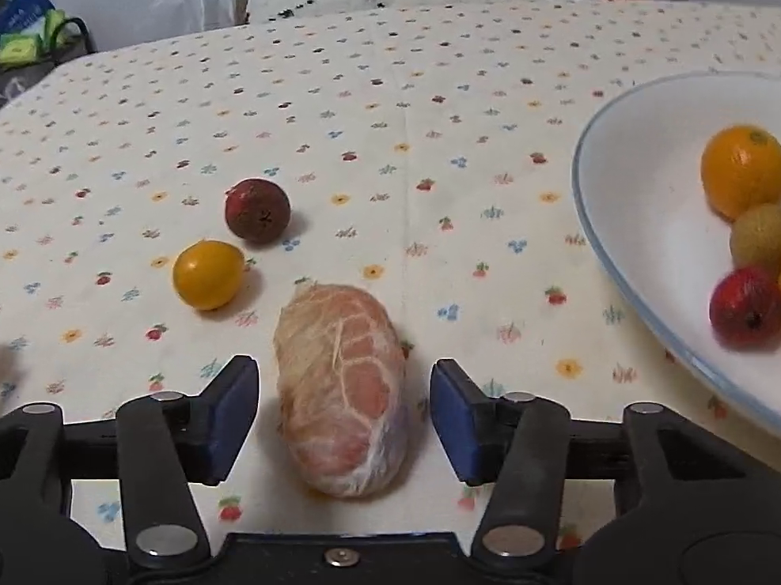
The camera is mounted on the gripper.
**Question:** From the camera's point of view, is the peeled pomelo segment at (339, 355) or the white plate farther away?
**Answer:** The farther one is the white plate.

